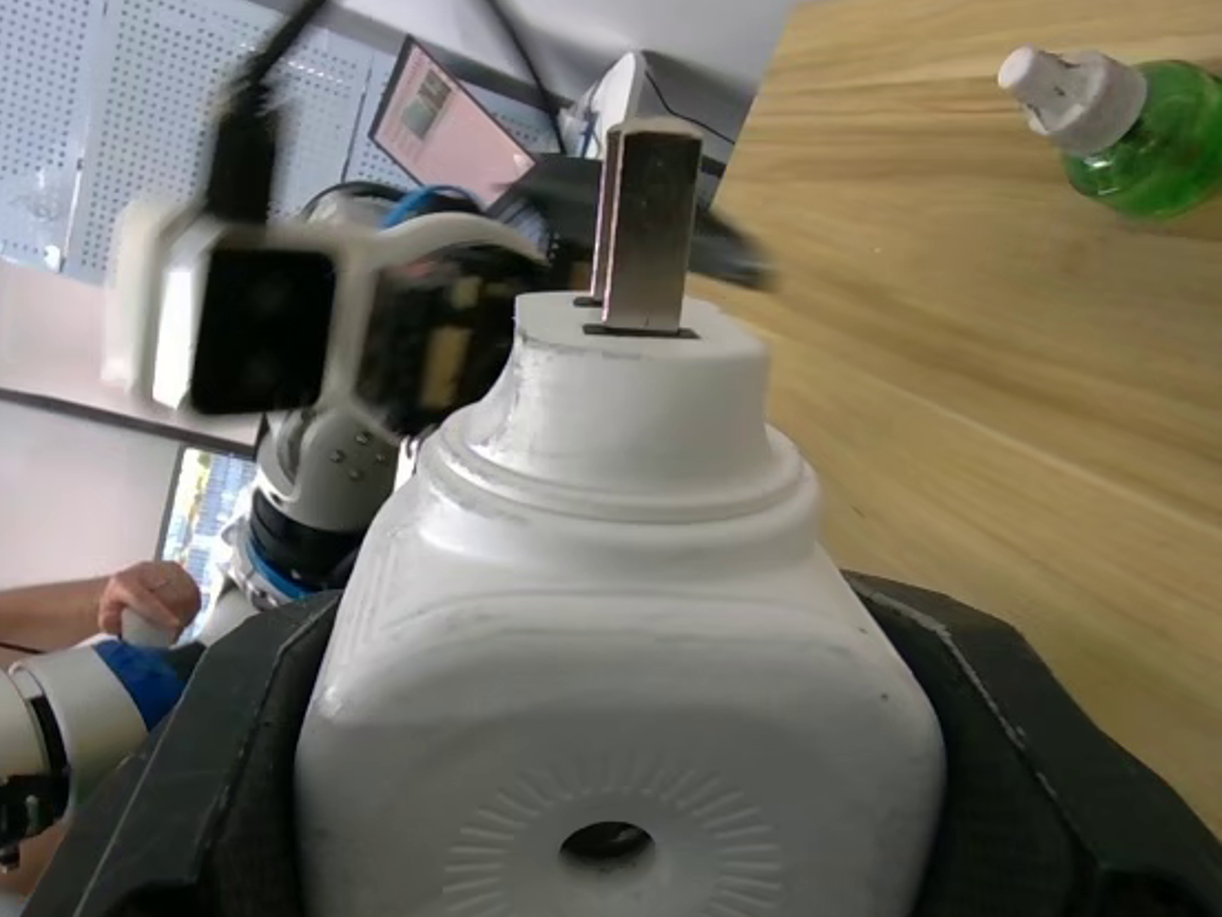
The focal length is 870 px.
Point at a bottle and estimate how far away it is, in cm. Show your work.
Position in the image: (1136, 131)
Endpoints: (1103, 202), (1115, 61)
Apparent size = √((1115 - 1103)² + (202 - 61)²) = 142 px
Real size ≈ 4.5 cm
Distance = focal length · real size / apparent size = 870 · 4.5 / 142 = 27.6 cm
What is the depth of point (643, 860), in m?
0.078
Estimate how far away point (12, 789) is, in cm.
30.8
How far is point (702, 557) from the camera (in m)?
0.071
